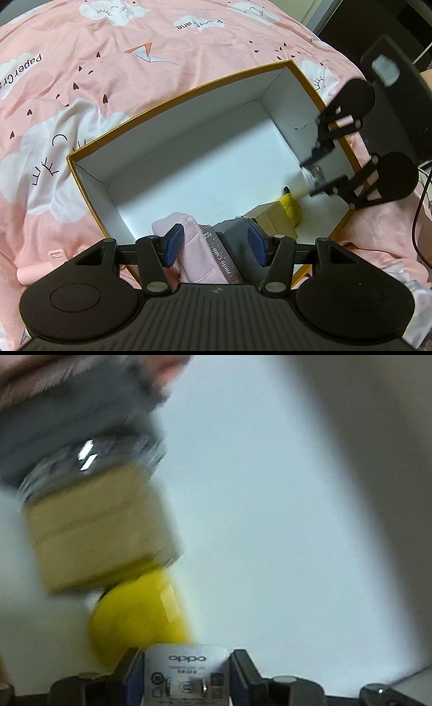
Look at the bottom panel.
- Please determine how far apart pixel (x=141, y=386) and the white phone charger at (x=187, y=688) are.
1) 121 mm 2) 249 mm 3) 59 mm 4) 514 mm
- 1)
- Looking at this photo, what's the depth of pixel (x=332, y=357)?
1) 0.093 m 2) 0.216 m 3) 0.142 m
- 2)
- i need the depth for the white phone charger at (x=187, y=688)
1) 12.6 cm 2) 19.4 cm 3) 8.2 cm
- 1)
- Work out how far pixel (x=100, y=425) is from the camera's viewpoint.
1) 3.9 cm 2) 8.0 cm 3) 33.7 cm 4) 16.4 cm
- 4)
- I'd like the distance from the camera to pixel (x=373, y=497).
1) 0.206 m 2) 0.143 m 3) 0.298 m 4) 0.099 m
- 1)
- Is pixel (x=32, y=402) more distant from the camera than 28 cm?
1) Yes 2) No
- 2)
